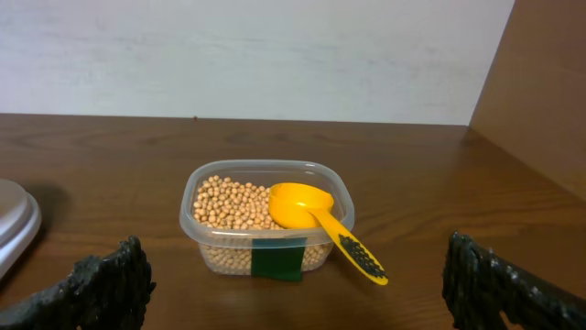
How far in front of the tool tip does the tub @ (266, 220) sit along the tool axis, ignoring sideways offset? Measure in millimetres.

around 166 millimetres

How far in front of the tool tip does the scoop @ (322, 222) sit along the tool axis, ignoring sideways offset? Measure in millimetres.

around 136 millimetres

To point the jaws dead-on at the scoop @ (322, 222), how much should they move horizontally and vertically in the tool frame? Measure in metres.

right 0.027 metres, down 0.078 metres

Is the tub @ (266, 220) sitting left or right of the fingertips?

left

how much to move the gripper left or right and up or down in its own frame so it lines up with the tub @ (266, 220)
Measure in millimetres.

left 23 millimetres, down 98 millimetres

